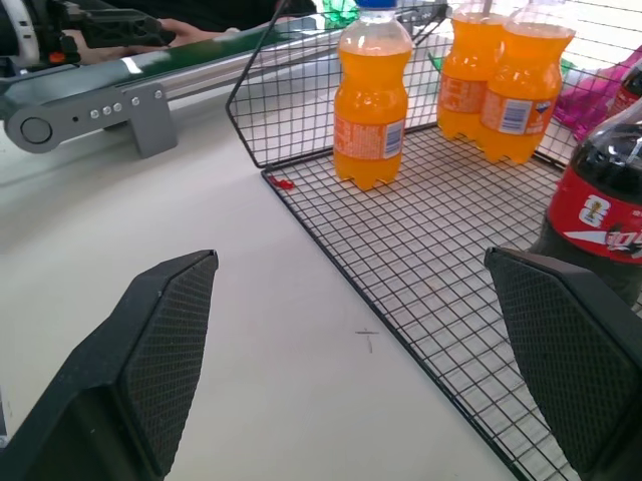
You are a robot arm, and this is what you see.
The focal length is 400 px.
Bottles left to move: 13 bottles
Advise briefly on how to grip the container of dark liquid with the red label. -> Grip its sides gently and keep it upright.
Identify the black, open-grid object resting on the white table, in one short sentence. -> It is a wire mesh basket or rack.
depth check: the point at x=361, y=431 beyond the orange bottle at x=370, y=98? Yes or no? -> No
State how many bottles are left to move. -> 13 bottles
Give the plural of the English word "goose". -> Geese
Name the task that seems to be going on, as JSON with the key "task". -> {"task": "picking or placing drink bottles with a gripper"}
